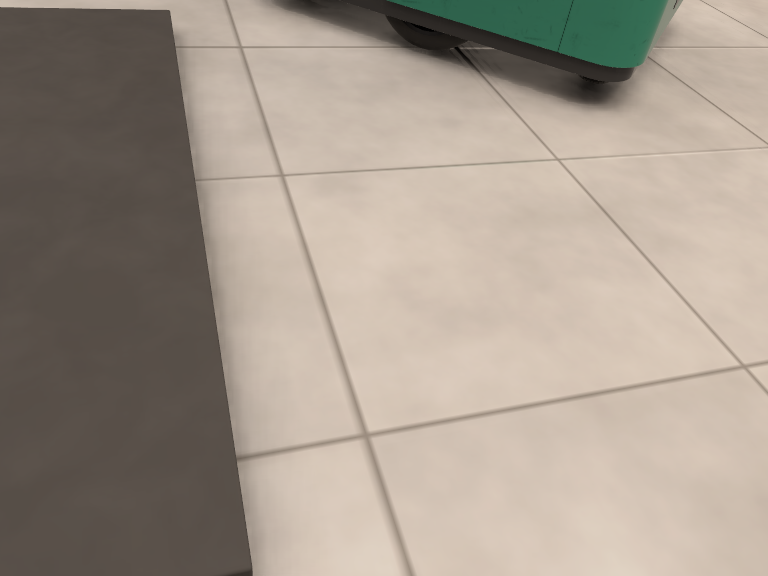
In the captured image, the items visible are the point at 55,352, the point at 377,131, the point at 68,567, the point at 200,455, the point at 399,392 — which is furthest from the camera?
the point at 377,131

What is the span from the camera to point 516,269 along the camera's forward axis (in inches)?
21.35

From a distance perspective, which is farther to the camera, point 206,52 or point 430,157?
point 206,52

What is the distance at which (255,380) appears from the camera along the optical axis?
0.422 meters

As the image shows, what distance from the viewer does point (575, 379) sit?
1.497 ft

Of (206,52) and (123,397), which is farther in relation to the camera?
(206,52)

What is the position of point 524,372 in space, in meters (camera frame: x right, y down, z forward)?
(0.100, 0.060, 0.455)

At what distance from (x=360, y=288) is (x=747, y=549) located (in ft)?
0.998

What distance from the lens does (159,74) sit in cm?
67.1

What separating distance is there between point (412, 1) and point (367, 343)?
552mm

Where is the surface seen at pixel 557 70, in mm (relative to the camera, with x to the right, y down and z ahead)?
(239, -300, 882)

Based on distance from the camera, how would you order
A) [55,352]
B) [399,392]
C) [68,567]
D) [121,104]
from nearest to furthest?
[68,567] → [55,352] → [399,392] → [121,104]

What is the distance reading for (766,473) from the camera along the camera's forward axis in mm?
414

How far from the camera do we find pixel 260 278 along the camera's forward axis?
1.628 feet

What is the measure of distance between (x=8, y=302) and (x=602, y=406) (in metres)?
0.399

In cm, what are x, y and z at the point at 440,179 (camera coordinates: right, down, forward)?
(5.6, -10.8, 63.5)

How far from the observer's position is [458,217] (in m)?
0.590

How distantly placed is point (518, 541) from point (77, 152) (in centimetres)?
46.4

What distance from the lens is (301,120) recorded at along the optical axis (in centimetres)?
69.1

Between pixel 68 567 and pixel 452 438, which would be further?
pixel 452 438

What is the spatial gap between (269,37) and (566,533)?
0.723 m

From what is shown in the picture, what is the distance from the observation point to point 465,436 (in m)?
0.408

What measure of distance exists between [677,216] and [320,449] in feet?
1.462
